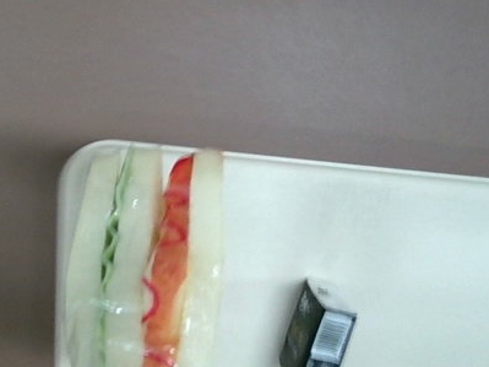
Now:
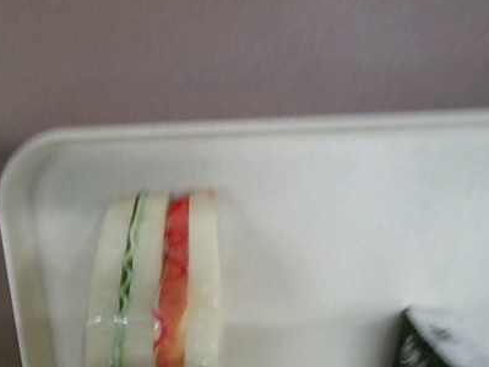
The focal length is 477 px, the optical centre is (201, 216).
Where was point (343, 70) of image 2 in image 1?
[286, 128]
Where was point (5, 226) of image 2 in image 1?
[63, 197]
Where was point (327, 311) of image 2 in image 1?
[259, 274]
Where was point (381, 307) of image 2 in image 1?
[292, 275]
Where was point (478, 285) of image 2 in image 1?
[350, 268]
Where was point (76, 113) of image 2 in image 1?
[118, 131]
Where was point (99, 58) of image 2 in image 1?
[139, 99]
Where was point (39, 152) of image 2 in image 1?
[92, 153]
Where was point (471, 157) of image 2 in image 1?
[354, 190]
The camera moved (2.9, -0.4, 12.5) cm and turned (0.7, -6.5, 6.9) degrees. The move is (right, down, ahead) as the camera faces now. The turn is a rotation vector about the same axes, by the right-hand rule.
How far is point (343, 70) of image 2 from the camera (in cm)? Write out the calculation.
In image 1: (286, 128)
Lens distortion: small
Corrected for the turn = (286, 128) rotated by (-0.7, 6.5, -6.9) degrees = (332, 119)
Shift in y = 119 − 70 = 49 px
Pixels from centre = 119 − 216 = -97 px
Depth = (focal length × move down − pixels from centre × move ahead) ÷ shift = (477 × (-0.4) − (-97) × 12.5) ÷ 49 = (-190.8 − (-1212.5)) ÷ 49 = 1021.7 ÷ 49 = 20.9 cm
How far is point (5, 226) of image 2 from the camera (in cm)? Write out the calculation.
In image 1: (63, 197)
Lens distortion: small
Corrected for the turn = (63, 197) rotated by (-0.7, 6.5, -6.9) degrees = (119, 216)
Shift in x = 119 − 5 = 114 px
Pixels from centre = 119 − 201 = -82 px
Depth = (focal length × move right − pixels from centre × move ahead) ÷ shift = (477 × 2.9 − (-82) × 12.5) ÷ 114 = (1383.3 − (-1025)) ÷ 114 = 2408.3 ÷ 114 = 21.1 cm
